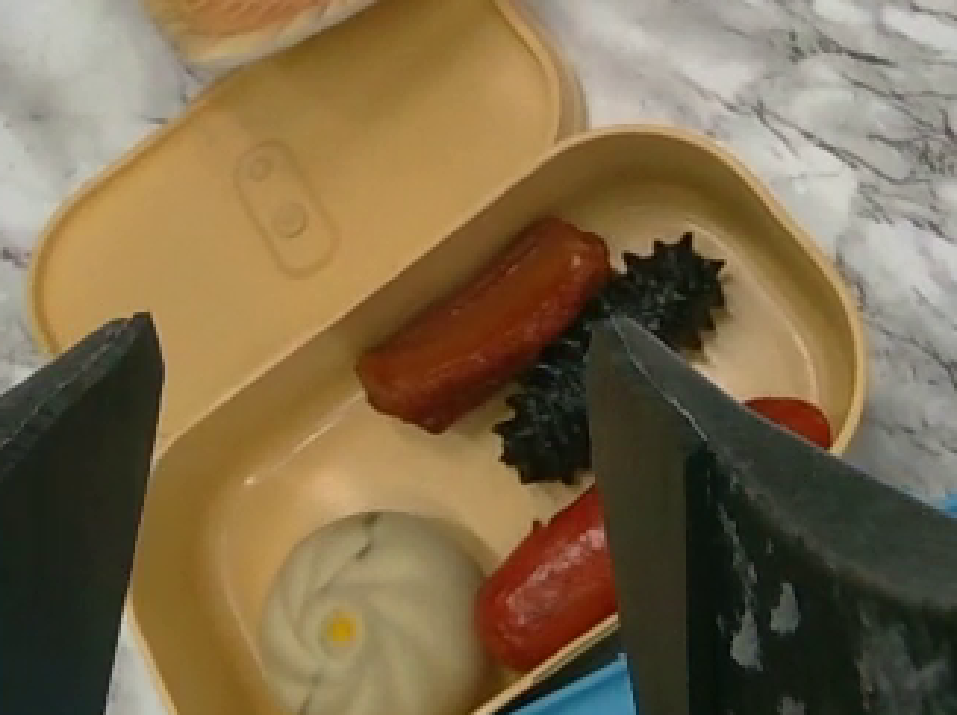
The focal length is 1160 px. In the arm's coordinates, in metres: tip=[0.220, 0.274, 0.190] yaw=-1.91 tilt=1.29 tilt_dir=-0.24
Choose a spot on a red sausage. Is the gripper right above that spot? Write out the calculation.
Red sausage: at (543, 598)
Going straight down, the gripper lands at: (620, 517)
Offset right in the image: about -0.013 m
Offset up in the image: about -0.021 m
Image right, in the arm's axes = (cos(yaw), sin(yaw)) = (cos(-1.91), sin(-1.91)) = (-0.333, -0.943)
Image up, in the arm's axes = (-sin(yaw), cos(yaw)) = (0.943, -0.333)
Move = offset right * image right + offset up * image up = -0.013 * (-0.333, -0.943) + (-0.021) * (0.943, -0.333) = (-0.015, 0.019) m
Target = tip + move = (0.220, 0.274) + (-0.015, 0.019) = (0.205, 0.293) m
Length of the move = sqrt((-0.015)^2 + 0.019^2) = 0.024 m
Lined up (within 0.02 m)? 0.024 >= 0.02, so no
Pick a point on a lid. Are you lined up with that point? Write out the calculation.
Lid: at (334, 157)
Going straight down, the gripper lands at: (620, 517)
Offset right in the image: about -0.076 m
Offset up in the image: about 0.110 m
Image right, in the arm's axes = (cos(yaw), sin(yaw)) = (cos(-1.91), sin(-1.91)) = (-0.333, -0.943)
Image up, in the arm's axes = (-sin(yaw), cos(yaw)) = (0.943, -0.333)
Move = offset right * image right + offset up * image up = -0.076 * (-0.333, -0.943) + 0.110 * (0.943, -0.333) = (0.129, 0.035) m
Target = tip + move = (0.220, 0.274) + (0.129, 0.035) = (0.349, 0.309) m
Length of the move = sqrt(0.129^2 + 0.035^2) = 0.134 m
Lined up (within 0.02 m)? 0.134 >= 0.02, so no
